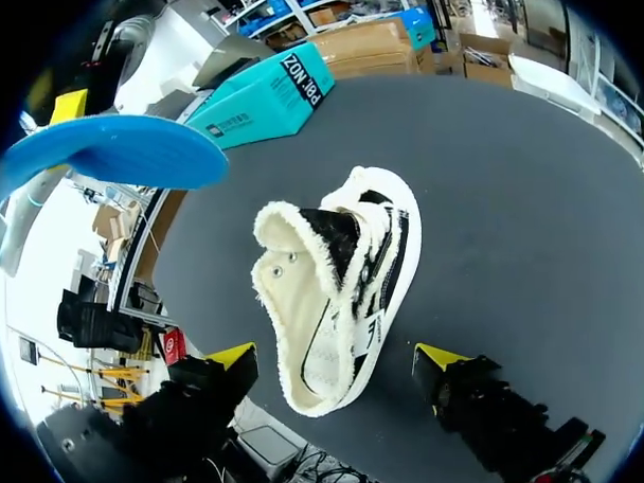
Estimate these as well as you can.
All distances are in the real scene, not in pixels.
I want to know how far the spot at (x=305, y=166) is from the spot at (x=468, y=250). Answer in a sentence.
My estimate is 27.8 cm.

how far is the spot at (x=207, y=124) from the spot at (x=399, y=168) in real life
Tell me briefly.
48.9 cm

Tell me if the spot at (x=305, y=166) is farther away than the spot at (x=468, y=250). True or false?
true

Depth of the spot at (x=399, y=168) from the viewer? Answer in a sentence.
That's 27.7 cm.

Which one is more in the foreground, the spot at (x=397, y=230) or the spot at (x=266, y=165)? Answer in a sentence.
The spot at (x=397, y=230) is closer to the camera.

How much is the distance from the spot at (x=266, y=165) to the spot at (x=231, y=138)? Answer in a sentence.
It's about 19.0 cm.

